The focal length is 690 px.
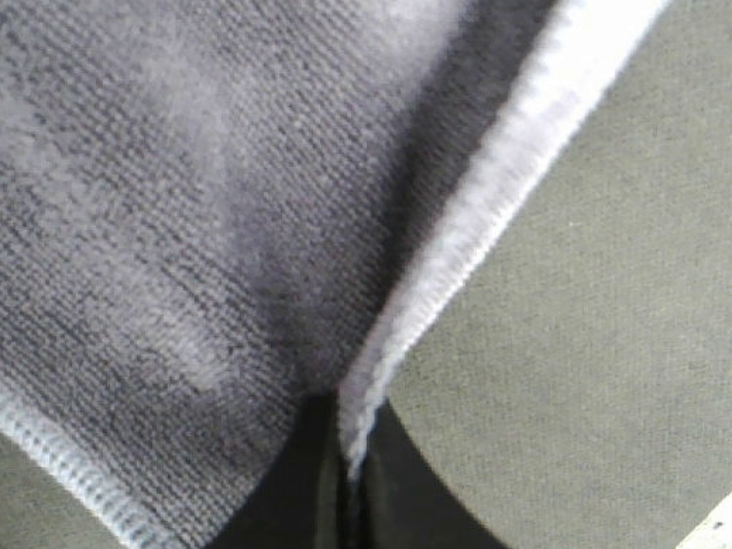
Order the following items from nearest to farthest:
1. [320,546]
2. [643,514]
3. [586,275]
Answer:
[320,546] < [586,275] < [643,514]

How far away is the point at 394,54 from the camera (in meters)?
0.129

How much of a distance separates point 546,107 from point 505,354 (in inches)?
2.90

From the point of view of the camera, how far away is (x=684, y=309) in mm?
192

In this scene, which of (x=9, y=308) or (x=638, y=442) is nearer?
(x=9, y=308)

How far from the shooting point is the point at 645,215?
0.171 m

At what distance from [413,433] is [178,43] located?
0.393ft

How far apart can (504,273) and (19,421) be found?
109 mm

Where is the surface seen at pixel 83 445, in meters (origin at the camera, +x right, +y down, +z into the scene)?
(-0.051, 0.031, 0.125)

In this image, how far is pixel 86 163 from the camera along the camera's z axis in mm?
120

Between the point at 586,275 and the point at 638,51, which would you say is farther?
the point at 586,275

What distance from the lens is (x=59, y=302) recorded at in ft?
0.400

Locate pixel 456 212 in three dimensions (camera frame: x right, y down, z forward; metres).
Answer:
(0.017, -0.012, 0.135)

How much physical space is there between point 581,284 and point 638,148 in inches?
1.43

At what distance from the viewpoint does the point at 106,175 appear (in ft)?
0.399

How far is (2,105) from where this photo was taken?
0.115 metres

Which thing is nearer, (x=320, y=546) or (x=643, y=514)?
(x=320, y=546)

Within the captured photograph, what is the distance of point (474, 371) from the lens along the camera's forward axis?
0.607 feet

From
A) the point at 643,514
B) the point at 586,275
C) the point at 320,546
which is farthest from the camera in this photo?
the point at 643,514

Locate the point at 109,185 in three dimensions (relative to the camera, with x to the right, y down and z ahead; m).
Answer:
(-0.046, -0.016, 0.122)

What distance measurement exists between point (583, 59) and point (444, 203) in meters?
0.037

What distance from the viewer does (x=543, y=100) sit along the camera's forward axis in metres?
0.132
